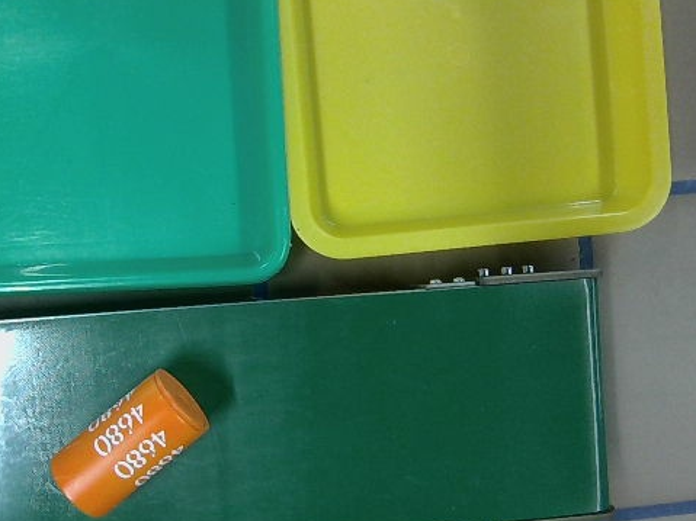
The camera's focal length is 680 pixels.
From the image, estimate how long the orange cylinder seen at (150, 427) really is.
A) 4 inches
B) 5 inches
A)
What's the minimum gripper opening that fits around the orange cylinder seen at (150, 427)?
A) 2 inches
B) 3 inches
A)
